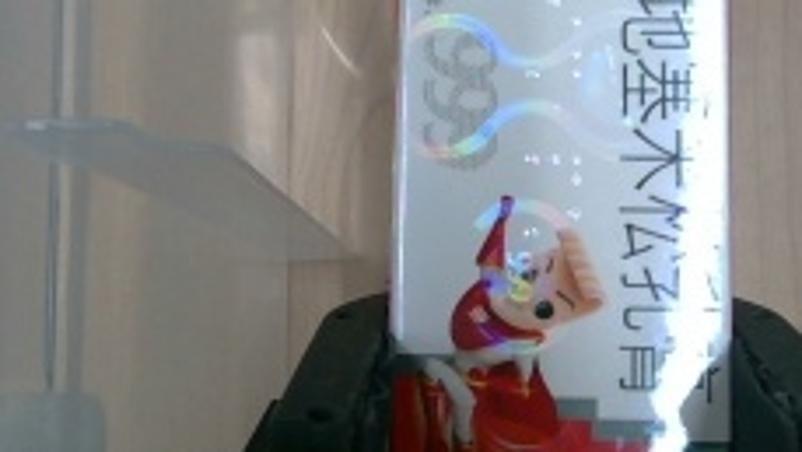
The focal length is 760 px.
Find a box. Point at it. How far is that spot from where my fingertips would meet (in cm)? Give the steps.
Where the fingertips would meet: at (542, 348), depth ≈ 11.2 cm
Box: at (562, 120), depth ≈ 9.1 cm
Forward = object depth - fingertip depth = 9.1 - 11.2 = -2.1 cm
Right of the fingertips ≈ 0.1 cm
Down from the fingertips ≈ -2.8 cm
Total distance = sqrt(forward^2 + right^2 + down^2) = sqrt((-2.1)^2 + 0.1^2 + (-2.8)^2) = 3.5 cm
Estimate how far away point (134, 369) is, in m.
0.175
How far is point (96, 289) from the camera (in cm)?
17.6
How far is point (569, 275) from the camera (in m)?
0.089
